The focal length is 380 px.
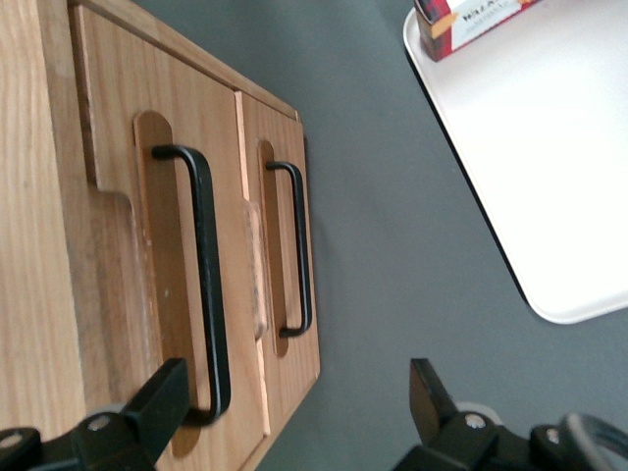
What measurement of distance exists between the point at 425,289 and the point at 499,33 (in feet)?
0.957

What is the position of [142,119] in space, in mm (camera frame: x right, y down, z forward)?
(-100, -66, 213)

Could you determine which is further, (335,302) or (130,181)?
(335,302)

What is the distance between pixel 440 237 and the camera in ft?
1.442

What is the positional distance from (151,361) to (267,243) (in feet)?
0.528

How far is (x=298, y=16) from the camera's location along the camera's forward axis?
46.5cm

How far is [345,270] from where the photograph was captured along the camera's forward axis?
0.480 meters

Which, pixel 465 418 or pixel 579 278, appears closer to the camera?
pixel 465 418

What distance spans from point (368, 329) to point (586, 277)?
0.246 metres

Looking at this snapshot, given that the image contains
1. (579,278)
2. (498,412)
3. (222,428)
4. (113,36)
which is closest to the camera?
(113,36)

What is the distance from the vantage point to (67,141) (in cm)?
17.1

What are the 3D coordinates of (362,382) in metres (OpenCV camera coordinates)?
(0.057, 0.189, 0.488)

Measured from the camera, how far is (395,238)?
0.456 m

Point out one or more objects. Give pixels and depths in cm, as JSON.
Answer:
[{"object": "beige tray", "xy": [558, 196], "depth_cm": 39.5}]

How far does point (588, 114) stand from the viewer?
1.247 ft

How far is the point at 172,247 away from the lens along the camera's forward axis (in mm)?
227

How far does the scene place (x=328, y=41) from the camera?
0.457 meters

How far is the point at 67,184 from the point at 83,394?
97 mm
